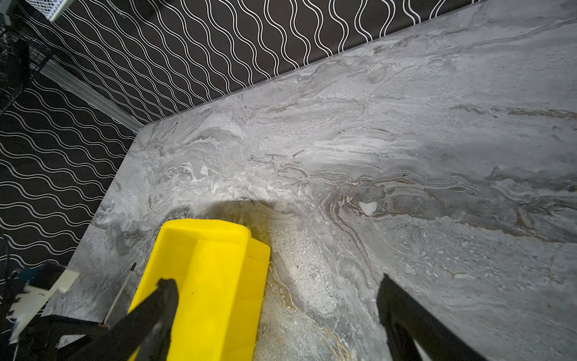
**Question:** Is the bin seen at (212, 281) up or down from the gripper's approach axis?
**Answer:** down

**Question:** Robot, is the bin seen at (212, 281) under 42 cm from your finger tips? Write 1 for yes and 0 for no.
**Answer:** 1

